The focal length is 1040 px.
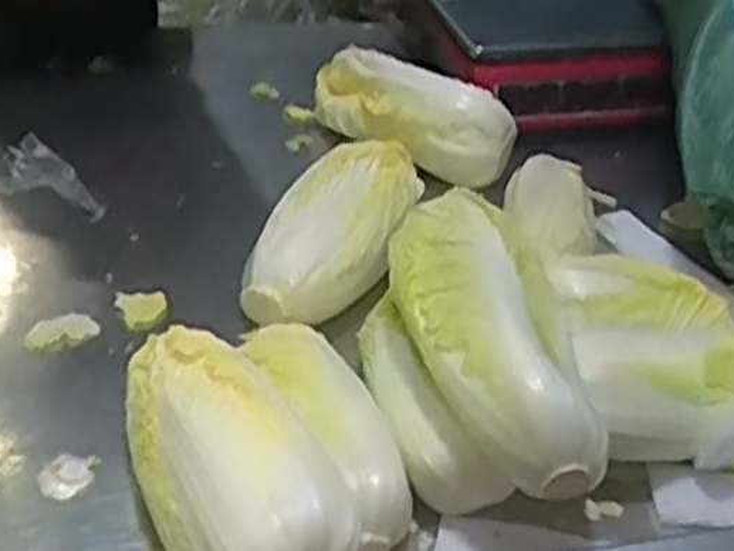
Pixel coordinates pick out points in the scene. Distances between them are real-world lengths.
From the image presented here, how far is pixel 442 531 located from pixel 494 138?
45.4 centimetres

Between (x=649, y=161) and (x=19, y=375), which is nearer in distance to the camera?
(x=19, y=375)

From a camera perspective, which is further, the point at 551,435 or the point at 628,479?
the point at 628,479

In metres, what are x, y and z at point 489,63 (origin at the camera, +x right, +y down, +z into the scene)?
(0.132, -0.229, 1.120)

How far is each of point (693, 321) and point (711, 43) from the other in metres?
0.278

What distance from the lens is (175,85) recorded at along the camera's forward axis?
3.956 ft

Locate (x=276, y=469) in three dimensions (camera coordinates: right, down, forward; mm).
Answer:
(-54, 114, 616)

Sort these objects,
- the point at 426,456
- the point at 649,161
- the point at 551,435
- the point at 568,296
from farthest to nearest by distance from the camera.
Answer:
the point at 649,161 > the point at 568,296 > the point at 426,456 > the point at 551,435

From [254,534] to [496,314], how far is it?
0.689 ft

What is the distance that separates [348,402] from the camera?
2.385 ft

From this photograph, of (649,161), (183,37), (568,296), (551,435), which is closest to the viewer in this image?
(551,435)

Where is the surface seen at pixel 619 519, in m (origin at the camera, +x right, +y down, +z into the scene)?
(0.179, 0.173, 0.735)

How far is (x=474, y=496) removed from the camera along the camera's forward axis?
0.678m

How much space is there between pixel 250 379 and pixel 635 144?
0.593 m

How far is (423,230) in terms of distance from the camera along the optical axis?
75.1cm

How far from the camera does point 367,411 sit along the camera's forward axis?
0.721 metres

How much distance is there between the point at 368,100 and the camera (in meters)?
1.049

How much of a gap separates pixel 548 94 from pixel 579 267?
0.303m

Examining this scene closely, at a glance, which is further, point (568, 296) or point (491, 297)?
point (568, 296)

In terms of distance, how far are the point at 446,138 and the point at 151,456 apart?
19.51 inches

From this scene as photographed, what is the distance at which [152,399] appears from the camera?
68.3 centimetres

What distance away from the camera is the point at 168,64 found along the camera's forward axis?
125.6cm

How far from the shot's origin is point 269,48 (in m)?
1.259
